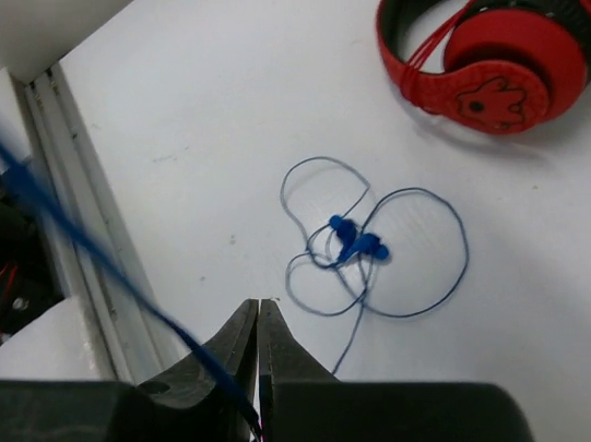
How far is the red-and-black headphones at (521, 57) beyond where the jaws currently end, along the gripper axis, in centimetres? 16.2 cm forward.
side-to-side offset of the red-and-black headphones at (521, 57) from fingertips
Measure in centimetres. I'd say 14.5 cm to the right.
